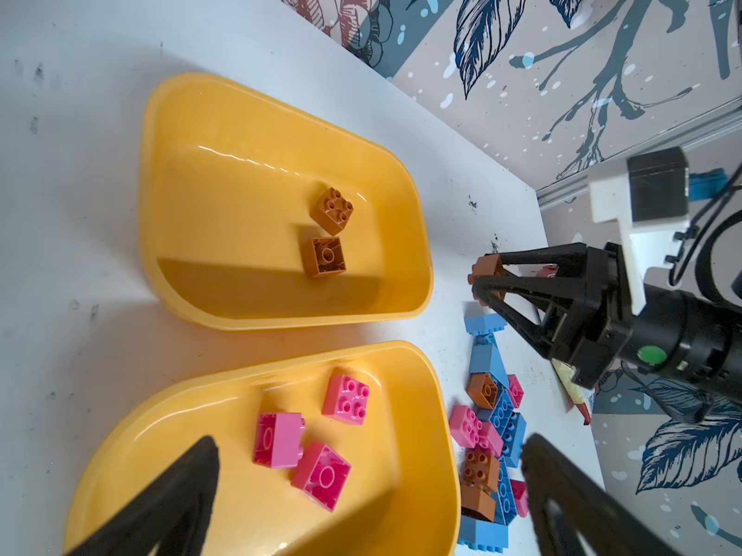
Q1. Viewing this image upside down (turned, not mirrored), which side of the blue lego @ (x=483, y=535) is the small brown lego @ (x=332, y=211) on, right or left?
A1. right

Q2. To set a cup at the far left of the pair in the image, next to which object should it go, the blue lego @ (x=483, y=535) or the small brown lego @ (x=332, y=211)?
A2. the small brown lego

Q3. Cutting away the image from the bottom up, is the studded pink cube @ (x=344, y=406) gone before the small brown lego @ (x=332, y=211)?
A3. yes

